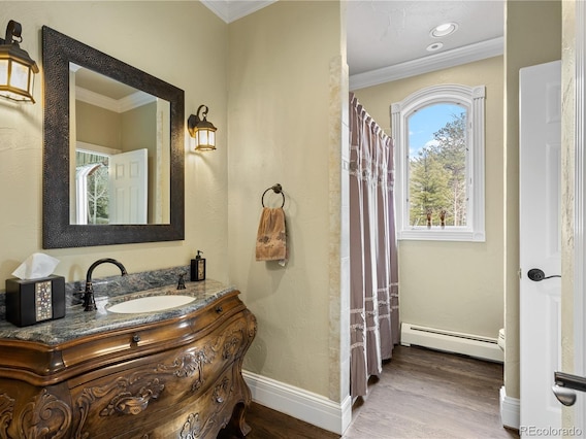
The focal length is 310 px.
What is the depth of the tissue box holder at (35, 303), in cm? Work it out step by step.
Edge pixels: (4, 300), (65, 300)
Physical size ≈ 23.3 cm
Apparent size = 65 − 4 = 61 px
Distance from the camera = focal length × physical size ÷ apparent size = 310 × 23.3 ÷ 61 = 118.4 cm
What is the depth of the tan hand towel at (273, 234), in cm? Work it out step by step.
Edge pixels: (271, 207), (271, 261)
Physical size ≈ 34.8 cm
Apparent size = 261 − 207 = 54 px
Distance from the camera = focal length × physical size ÷ apparent size = 310 × 34.8 ÷ 54 = 199.8 cm
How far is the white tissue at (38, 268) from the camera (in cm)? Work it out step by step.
Edge pixels: (16, 268), (59, 263)
Physical size ≈ 17.2 cm
Apparent size = √((59 − 16)² + (268 − 263)²) = 43 px
Distance from the camera = focal length × physical size ÷ apparent size = 310 × 17.2 ÷ 43 = 124.0 cm
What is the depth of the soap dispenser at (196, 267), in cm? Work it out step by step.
Edge pixels: (197, 250), (197, 281)
Physical size ≈ 20.4 cm
Apparent size = 281 − 250 = 31 px
Distance from the camera = focal length × physical size ÷ apparent size = 310 × 20.4 ÷ 31 = 204.0 cm
